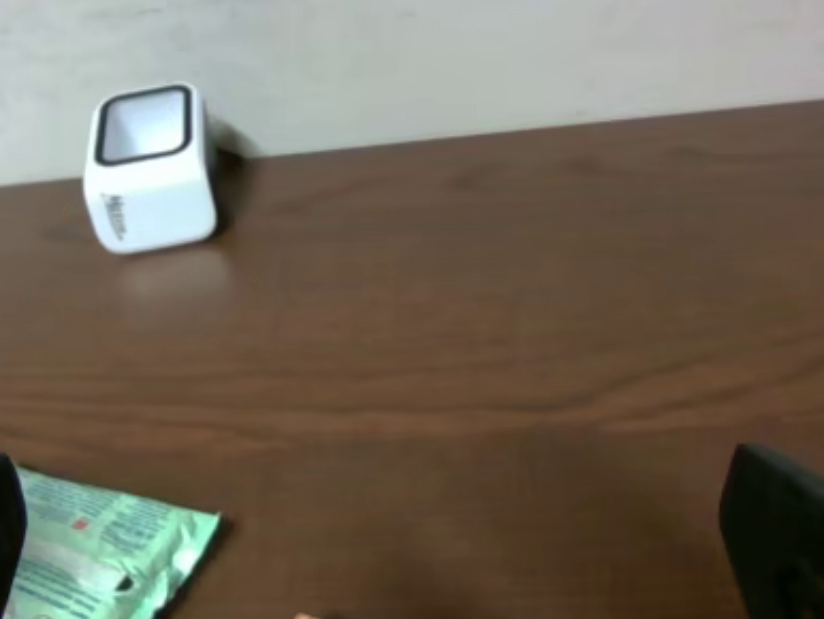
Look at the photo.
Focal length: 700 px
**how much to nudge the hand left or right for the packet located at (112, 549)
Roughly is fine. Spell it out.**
Left by ninety-six millimetres.

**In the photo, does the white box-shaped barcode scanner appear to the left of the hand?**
Yes.

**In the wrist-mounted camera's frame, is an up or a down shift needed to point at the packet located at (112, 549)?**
Down.

